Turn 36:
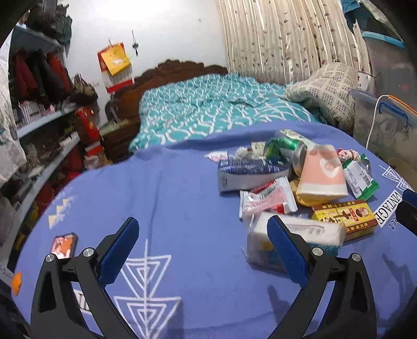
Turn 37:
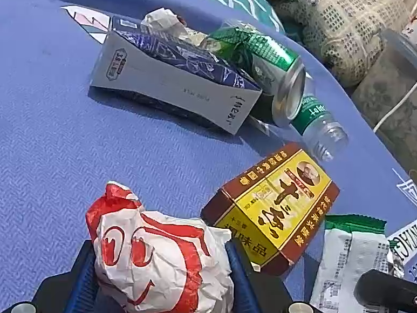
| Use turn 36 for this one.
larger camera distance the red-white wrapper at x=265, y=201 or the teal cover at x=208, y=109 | The teal cover |
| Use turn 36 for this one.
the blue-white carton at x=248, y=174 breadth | 0.05 meters |
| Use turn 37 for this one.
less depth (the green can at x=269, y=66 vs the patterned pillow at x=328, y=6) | The green can |
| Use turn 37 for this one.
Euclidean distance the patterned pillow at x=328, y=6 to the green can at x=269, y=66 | 0.59 meters |
